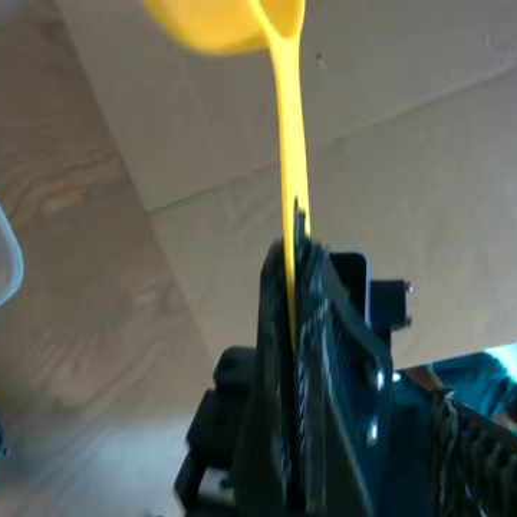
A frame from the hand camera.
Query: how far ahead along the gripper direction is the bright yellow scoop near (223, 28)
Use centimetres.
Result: 4 centimetres.
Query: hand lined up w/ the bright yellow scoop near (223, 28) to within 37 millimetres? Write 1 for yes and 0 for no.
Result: 0
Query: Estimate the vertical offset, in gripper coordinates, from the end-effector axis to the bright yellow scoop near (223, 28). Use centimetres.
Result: Up 7 centimetres.
